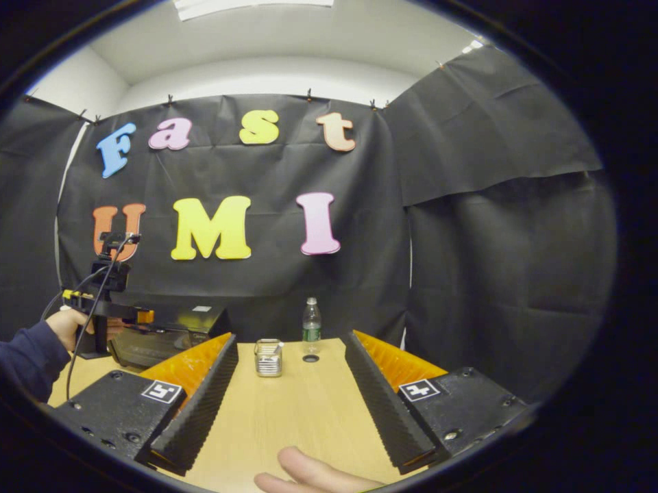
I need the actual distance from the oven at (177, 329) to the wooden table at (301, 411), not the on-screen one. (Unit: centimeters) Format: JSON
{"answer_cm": 37.3}
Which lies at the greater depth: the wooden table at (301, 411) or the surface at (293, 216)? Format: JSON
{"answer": "surface at (293, 216)"}
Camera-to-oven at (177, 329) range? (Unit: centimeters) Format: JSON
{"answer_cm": 39.7}
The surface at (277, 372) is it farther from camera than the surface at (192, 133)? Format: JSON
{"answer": false}
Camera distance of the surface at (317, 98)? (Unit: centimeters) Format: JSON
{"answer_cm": 100.7}
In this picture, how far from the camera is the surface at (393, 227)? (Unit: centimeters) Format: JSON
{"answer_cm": 101.4}
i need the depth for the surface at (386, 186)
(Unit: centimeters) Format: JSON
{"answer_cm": 102.9}
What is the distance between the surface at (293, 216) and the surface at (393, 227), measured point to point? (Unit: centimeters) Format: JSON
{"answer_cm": 47.1}
